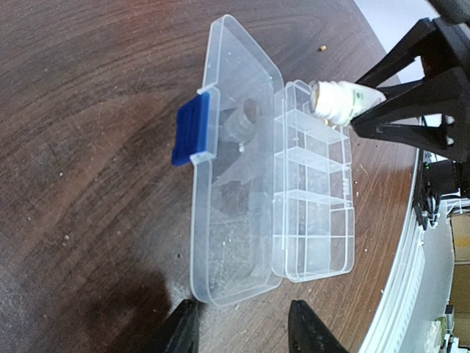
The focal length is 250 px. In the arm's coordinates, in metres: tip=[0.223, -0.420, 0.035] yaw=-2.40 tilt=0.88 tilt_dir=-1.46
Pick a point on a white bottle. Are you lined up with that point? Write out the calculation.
White bottle: at (338, 102)
Spot straight below the gripper: (219, 302)
Error right in the image ≈ 0.057 m
Error up in the image ≈ 0.109 m
Image right, in the arm's axes = (cos(yaw), sin(yaw)) = (cos(-2.40), sin(-2.40)) = (-0.737, -0.675)
Image up, in the arm's axes = (-sin(yaw), cos(yaw)) = (0.675, -0.737)
Move = error right × image right + error up × image up = 0.057 × (-0.737, -0.675) + 0.109 × (0.675, -0.737) = (0.032, -0.119) m
New position = tip + move = (0.223, -0.420) + (0.032, -0.119) = (0.255, -0.539) m
Distance to move = √(0.032² + (-0.119)²) = 0.123 m
Lined up (within 0.02 m)? 0.123 ≥ 0.02, so no
